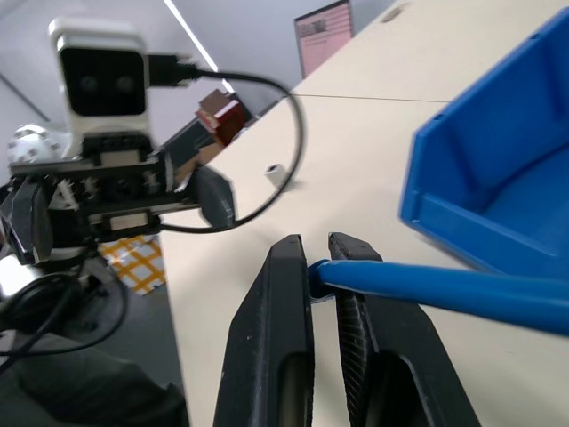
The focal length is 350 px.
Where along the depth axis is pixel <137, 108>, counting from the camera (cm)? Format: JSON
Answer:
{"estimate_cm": 19.4}
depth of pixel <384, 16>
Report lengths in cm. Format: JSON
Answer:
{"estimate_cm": 76.8}
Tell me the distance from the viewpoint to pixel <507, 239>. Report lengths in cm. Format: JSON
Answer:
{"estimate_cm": 17.5}
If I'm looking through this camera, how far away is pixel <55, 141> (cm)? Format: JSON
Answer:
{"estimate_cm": 28.4}
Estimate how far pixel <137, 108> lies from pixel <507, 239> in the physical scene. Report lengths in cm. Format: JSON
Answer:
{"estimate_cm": 20.7}
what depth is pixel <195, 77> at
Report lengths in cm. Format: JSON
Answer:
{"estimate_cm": 20.9}
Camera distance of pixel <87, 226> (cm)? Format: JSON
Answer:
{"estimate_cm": 19.0}
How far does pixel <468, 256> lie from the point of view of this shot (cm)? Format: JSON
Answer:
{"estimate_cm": 20.0}
